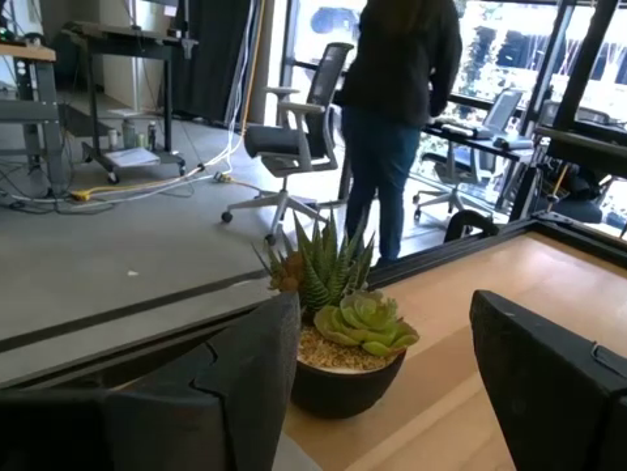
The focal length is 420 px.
Query: So how far away from us is the surface at (127, 327) in this picture in cm?
Result: 171 cm
Query: Which lies at a shorter distance from the camera: the surface at (474, 105) or the surface at (69, 233)?
Result: the surface at (69, 233)
Query: distance camera the surface at (293, 63)
(Unit: cm)
Result: 444 cm
Query: Judging by depth only, is the surface at (33, 77) nearer to the viewer than the surface at (314, 187)?
Result: yes
Query: For this image, determine the depth of the surface at (58, 161). (Unit: cm)
Result: 272 cm
